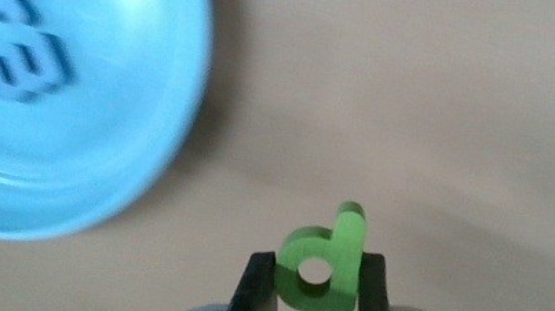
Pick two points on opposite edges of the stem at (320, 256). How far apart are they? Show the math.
Real size ~ 2.3 cm
Opposite edges: (279, 251), (359, 261)
Size in the image = sqrt((359 - 279)**2 + (261 - 251)**2) = 81 px
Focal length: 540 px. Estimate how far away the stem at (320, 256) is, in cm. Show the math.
Distance from the camera = focal length * real size / size in the image = 540 * 2.3 / 81 = 15.3 cm
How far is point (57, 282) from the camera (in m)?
0.270
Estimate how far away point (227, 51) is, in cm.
24.2
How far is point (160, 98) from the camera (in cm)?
23.4
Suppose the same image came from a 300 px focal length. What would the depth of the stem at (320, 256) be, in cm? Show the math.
Distance from the camera = focal length * real size / size in the image = 300 * 2.3 / 81 = 8.5 cm
